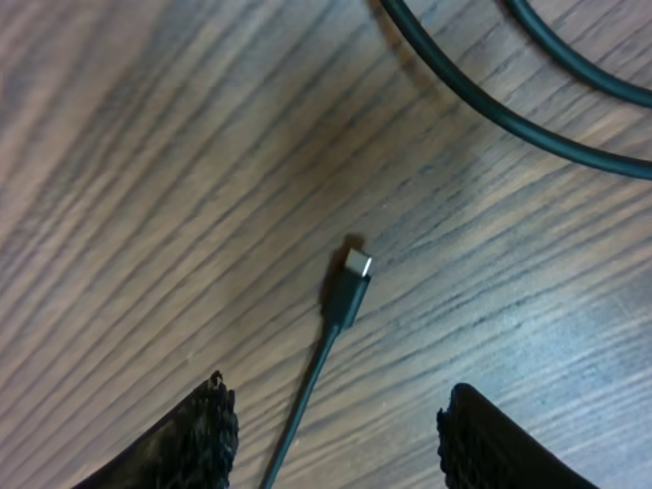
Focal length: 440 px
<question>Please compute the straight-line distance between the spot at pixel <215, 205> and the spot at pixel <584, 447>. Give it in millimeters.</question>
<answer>It's about 169mm.</answer>
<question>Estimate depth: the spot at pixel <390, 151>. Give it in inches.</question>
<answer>The spot at pixel <390, 151> sits about 5.3in away.</answer>
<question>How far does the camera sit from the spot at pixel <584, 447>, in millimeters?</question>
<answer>The camera is 169mm from the spot at pixel <584, 447>.</answer>
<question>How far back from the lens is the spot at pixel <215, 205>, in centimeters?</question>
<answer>Approximately 14.6cm.</answer>
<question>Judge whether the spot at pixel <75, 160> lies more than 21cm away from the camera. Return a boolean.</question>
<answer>False</answer>
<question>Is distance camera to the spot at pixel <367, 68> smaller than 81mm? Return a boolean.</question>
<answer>False</answer>
